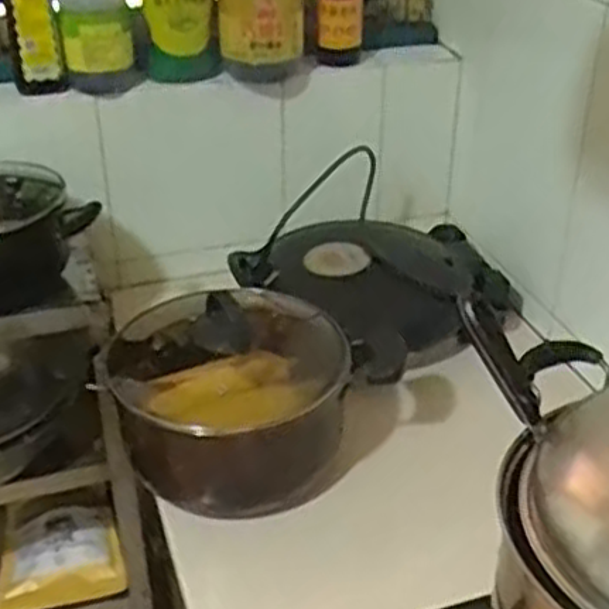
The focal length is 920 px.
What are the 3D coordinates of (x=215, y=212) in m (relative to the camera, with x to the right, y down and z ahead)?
(-0.122, -0.126, 1.263)

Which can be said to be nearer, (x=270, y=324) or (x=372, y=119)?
(x=270, y=324)

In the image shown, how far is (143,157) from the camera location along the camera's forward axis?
1175mm

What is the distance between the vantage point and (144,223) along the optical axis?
123.2cm

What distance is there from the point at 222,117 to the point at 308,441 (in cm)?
48.5

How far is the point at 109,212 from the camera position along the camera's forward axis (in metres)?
1.197

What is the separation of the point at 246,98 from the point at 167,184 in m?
0.153

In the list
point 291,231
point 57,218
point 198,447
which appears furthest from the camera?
point 291,231

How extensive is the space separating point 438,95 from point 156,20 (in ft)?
1.319

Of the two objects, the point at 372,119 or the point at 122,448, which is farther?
the point at 372,119

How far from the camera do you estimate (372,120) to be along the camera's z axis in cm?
126.9

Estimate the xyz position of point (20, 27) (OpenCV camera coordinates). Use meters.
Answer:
(-0.316, -0.308, 1.028)

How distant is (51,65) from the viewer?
1.105 m

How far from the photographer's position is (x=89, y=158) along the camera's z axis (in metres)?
1.143

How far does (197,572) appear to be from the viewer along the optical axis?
93.7 centimetres

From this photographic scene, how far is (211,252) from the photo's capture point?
1292 mm

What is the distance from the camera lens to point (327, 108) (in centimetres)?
124.5

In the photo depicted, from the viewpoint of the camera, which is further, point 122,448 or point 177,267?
point 177,267

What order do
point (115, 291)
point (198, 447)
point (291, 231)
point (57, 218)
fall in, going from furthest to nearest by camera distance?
point (115, 291) > point (291, 231) > point (57, 218) > point (198, 447)

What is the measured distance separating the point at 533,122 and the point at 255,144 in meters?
0.388

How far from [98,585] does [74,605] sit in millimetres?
39

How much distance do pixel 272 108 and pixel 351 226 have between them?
0.195 m

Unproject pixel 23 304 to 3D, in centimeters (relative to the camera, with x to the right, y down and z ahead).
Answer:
(-32.0, 0.0, 105.4)
